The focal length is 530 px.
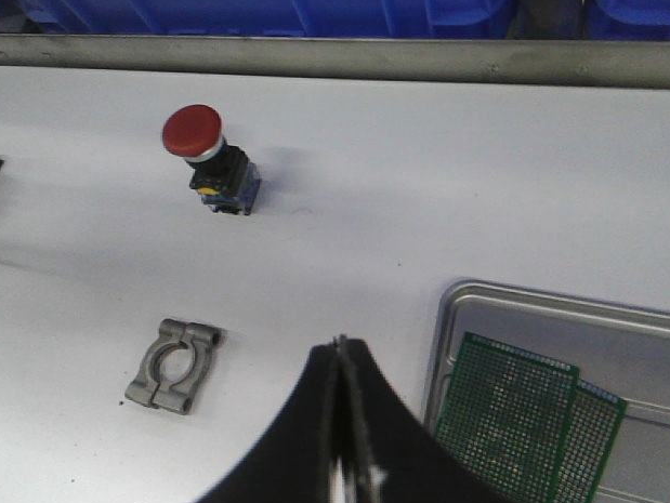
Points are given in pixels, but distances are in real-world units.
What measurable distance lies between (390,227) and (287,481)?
28.7cm

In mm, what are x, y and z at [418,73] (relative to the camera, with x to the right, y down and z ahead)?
(62, -134, 397)

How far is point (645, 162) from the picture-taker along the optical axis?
0.331 meters

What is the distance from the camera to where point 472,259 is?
0.325 metres

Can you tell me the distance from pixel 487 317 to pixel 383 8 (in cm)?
21.3

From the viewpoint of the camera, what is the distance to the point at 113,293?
0.368m

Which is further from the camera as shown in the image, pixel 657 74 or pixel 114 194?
pixel 114 194

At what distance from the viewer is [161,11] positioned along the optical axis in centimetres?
42.0

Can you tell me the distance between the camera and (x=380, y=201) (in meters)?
0.358

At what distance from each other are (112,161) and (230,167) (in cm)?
14.0

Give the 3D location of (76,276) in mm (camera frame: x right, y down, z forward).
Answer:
(-185, 18, 382)

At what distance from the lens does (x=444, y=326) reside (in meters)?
0.305

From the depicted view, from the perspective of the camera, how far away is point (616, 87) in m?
0.363

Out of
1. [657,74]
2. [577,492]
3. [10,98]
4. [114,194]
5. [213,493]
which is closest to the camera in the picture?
[213,493]

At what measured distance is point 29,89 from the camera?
0.496 metres

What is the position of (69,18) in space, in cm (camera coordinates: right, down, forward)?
(-22.6, -19.9, 45.2)

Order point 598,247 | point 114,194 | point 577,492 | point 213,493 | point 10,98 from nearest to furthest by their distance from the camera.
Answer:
1. point 213,493
2. point 577,492
3. point 598,247
4. point 114,194
5. point 10,98

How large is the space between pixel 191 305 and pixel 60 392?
3.78 inches

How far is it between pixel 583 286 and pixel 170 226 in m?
0.274

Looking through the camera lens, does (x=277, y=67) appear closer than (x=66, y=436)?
No

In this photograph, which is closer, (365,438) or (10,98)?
(365,438)

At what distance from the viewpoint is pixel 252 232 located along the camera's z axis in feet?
1.208

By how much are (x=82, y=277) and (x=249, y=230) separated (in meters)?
0.125
